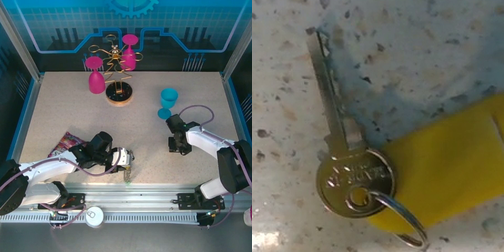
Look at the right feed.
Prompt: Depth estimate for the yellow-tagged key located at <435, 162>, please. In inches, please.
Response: 3.9 inches

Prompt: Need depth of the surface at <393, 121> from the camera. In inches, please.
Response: 3.9 inches

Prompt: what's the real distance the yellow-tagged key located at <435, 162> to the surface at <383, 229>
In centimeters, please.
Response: 2.1 centimeters

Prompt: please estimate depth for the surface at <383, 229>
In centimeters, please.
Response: 10.5 centimeters

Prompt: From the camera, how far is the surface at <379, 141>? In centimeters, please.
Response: 10.1 centimeters

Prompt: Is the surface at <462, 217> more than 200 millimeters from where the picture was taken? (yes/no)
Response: no

